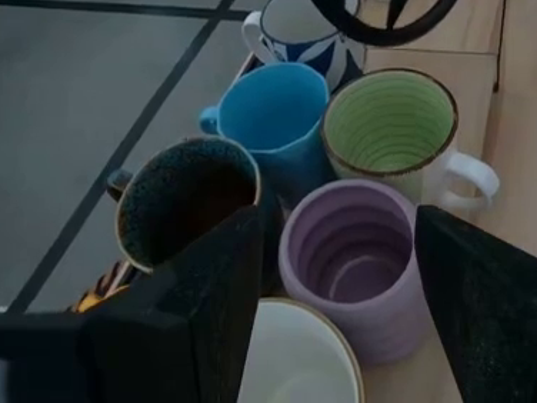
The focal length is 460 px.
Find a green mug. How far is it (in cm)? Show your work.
Location: (389, 126)
Endpoints: (329, 106), (480, 160)
Size in the image = sqrt((480 - 329)^2 + (160 - 106)^2) = 160 px
True size ≈ 10.3 cm
Distance = focal length * true size / size in the image = 460 * 10.3 / 160 = 29.6 cm
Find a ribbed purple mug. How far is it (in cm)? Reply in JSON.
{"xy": [347, 255], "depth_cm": 31.5}
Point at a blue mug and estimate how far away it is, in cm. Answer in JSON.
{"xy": [267, 115], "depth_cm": 38.0}
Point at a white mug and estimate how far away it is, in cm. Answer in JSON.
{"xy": [290, 36], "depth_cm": 37.0}
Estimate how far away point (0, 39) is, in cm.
265.0
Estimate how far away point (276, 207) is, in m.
0.302
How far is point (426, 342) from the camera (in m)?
0.350
